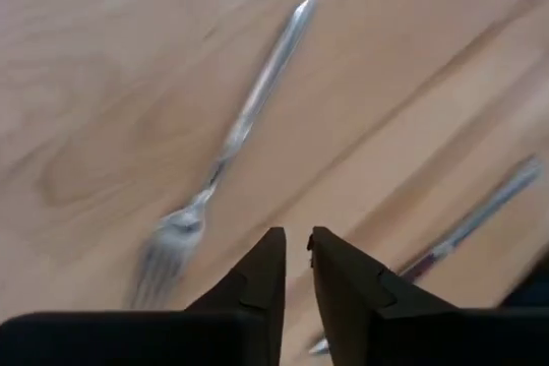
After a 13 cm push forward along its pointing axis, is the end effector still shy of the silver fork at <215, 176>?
No.
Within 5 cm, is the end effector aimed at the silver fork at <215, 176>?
Yes.
